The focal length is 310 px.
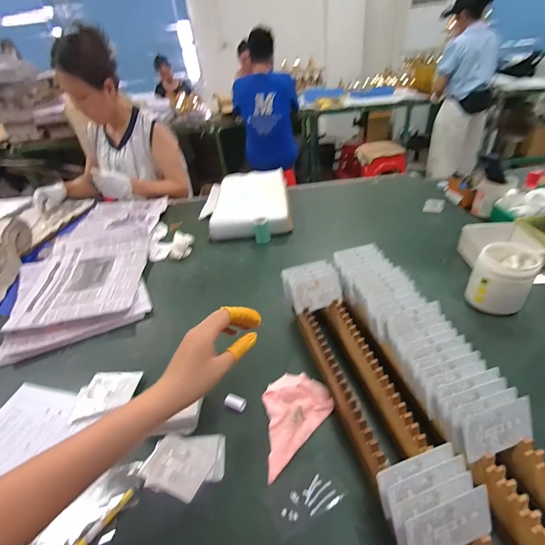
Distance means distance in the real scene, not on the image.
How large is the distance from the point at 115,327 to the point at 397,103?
2.474 metres

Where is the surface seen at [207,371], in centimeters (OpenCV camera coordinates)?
(-7.1, 11.2, 33.7)

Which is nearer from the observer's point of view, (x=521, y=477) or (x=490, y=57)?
(x=521, y=477)

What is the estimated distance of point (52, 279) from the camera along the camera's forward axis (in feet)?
2.656

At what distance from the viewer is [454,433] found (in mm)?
313

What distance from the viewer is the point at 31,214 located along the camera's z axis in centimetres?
121.8

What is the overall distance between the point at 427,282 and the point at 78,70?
1.299 m

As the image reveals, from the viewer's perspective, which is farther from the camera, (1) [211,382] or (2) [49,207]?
(2) [49,207]

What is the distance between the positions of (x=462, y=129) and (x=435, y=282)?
2.038 meters

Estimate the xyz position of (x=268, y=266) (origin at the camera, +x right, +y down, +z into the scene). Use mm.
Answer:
(-6, -10, 779)

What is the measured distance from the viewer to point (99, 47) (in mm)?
1133

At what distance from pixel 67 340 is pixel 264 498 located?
1.627 feet

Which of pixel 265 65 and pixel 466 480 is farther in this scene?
pixel 265 65

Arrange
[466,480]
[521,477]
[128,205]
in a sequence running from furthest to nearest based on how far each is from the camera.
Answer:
[128,205] → [521,477] → [466,480]

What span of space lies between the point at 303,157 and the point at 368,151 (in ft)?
1.825

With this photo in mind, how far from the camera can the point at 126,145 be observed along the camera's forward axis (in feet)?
4.150

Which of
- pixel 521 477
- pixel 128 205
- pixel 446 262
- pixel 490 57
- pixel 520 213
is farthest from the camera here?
pixel 490 57

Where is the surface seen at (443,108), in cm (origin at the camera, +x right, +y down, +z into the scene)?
(119.7, -112.6, 215.6)

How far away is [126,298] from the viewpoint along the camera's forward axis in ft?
2.353

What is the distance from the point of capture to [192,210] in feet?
3.775

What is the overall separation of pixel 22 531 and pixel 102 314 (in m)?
0.449

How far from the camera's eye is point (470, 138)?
6.901ft

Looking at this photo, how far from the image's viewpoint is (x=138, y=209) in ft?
3.855
